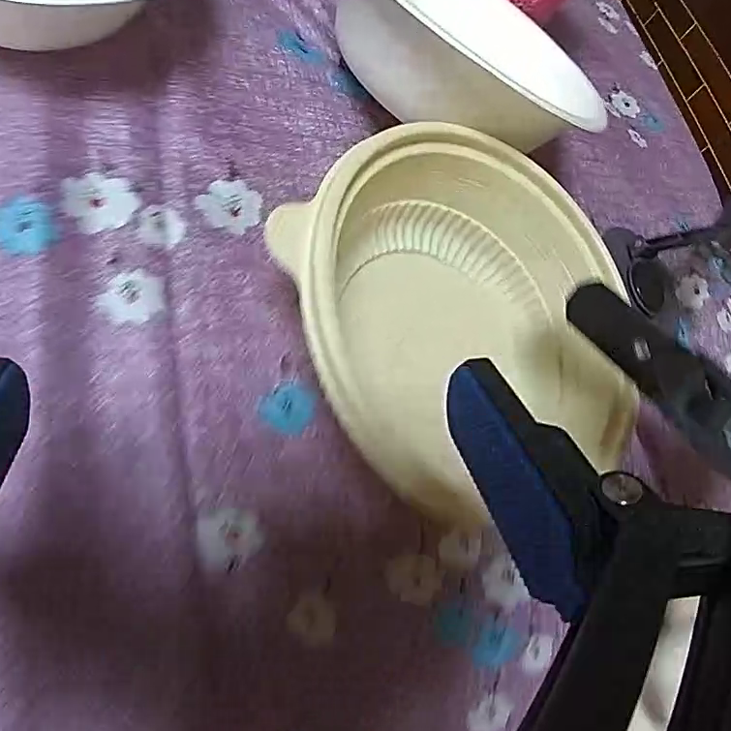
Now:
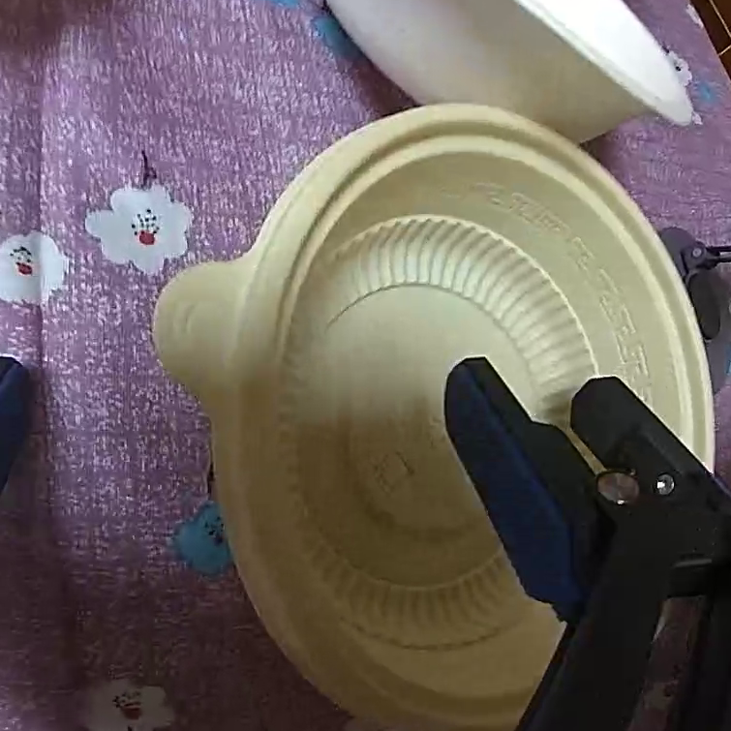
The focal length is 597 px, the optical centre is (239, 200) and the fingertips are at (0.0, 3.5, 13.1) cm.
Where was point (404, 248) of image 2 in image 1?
[402, 224]
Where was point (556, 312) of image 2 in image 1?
[515, 274]
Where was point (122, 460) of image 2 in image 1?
[225, 351]
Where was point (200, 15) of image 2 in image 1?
[258, 69]
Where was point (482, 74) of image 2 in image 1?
[452, 107]
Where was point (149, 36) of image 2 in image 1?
[225, 83]
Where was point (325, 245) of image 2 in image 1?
[350, 213]
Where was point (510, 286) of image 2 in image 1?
[480, 254]
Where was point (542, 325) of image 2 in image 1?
[506, 283]
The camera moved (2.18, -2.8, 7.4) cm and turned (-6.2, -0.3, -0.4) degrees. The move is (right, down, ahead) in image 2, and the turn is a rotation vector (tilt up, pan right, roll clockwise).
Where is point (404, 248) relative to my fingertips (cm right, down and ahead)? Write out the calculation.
Match in image 1: (402, 224)
Lens distortion: small
With the camera's turn undone = (402, 224) rotated by (6.2, 0.3, 0.4) degrees = (406, 160)
Disparity in y = 160 − 248 = -88 px
Pixels from centre = 160 − 200 = -40 px
Depth = (focal length × move down − pixels from centre × move ahead) ÷ disparity = (597 × (-2.8) − (-40) × 7.4) ÷ (-88) = (-1671.6 − (-296)) ÷ (-88) = -1375.6 ÷ (-88) = 15.6 cm
Right of the camera = (x − centre x) × depth ÷ focal length = (404 − 239) × 15.6 ÷ 597 = 4.3 cm
Down from the camera = (y − centre y) × depth ÷ focal length = (248 − 200) × 15.6 ÷ 597 = 1.3 cm
From the fingertips = (right, down, depth) − fingertips = (4.3, 1.3, 15.6) − (0.0, 3.5, 13.1) = (4.3, -2.2, 2.5) cm
Would the fingertips close on that exact spot? no
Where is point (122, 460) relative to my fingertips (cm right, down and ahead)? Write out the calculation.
Match in image 1: (225, 351)
Lens distortion: too large to triangulate
Estimated depth ≈ 11.8 cm
Right of the camera ≈ -2.5 cm
Down from the camera ≈ 5.6 cm
From the fingertips = (right, down, depth) − fingertips = (-2.5, 5.6, 11.8) − (0.0, 3.5, 13.1) = (-2.5, 2.1, -1.3) cm
Would the fingertips close on that exact spot? maybe
